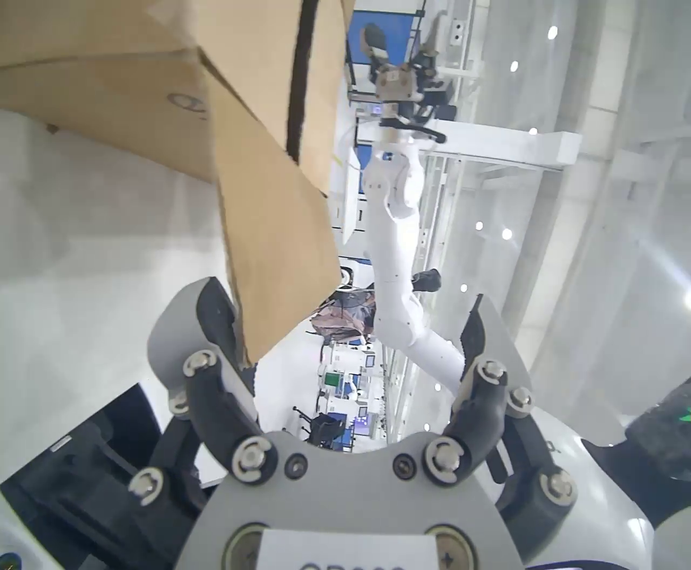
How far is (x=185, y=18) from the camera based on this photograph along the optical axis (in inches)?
3.28

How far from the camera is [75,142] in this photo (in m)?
0.18

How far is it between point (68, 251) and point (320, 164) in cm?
27.0

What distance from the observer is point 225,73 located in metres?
0.11

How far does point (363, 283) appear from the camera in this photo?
7.651ft

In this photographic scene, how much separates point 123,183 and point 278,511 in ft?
1.00

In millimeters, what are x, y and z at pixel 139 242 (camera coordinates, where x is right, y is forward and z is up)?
(-221, 258, 44)

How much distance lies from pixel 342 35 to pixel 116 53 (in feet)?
1.14

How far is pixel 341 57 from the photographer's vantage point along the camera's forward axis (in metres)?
0.35

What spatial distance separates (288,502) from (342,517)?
12mm

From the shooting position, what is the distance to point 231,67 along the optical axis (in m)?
0.11

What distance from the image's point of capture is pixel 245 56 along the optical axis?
0.403 ft

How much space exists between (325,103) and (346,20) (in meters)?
0.13

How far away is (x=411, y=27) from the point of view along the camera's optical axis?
313.0 centimetres

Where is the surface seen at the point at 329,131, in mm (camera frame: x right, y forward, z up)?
(-33, 355, 214)

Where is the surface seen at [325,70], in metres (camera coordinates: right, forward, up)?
(-0.033, 0.293, 0.252)

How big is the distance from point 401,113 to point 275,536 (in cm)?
49.1

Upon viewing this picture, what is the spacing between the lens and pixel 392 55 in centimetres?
381.5
